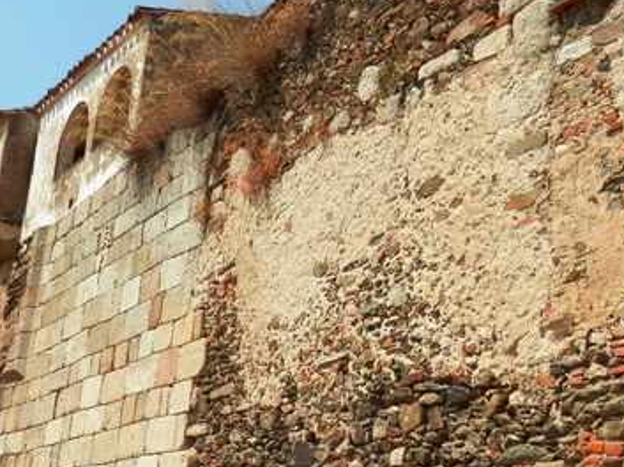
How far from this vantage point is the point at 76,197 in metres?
11.2

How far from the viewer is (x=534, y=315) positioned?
523 centimetres

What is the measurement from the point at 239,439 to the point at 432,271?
219cm

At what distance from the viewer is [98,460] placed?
30.1ft

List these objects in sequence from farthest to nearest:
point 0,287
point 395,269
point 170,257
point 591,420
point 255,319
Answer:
1. point 0,287
2. point 170,257
3. point 255,319
4. point 395,269
5. point 591,420

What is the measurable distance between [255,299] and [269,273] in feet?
0.78

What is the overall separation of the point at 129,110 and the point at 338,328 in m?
4.30

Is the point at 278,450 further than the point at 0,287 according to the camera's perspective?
No

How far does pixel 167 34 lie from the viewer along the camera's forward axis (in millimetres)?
10213

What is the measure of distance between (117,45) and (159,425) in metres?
4.16

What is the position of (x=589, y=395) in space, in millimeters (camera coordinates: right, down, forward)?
(1224, 711, 4868)

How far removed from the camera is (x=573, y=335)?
500 cm

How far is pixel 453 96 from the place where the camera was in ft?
20.0

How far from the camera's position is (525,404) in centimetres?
517

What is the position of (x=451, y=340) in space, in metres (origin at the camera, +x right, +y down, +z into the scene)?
(0.72, 0.55, 5.68)

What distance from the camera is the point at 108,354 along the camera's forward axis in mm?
9524

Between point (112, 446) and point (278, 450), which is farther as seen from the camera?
point (112, 446)

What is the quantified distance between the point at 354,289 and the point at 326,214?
66 centimetres

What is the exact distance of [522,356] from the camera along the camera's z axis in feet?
17.2

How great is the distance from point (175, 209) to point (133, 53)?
216cm

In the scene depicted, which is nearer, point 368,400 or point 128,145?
point 368,400

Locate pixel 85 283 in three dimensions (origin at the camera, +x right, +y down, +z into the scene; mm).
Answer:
(-2085, 457, 10371)

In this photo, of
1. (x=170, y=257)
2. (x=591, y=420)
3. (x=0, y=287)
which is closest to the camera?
(x=591, y=420)
